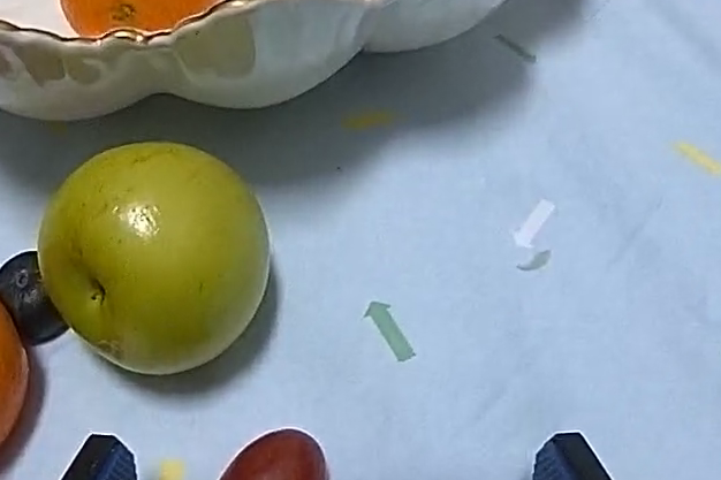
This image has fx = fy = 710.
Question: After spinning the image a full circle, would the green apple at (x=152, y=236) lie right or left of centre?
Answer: Left.

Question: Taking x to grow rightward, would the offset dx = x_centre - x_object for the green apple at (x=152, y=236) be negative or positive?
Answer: Positive.

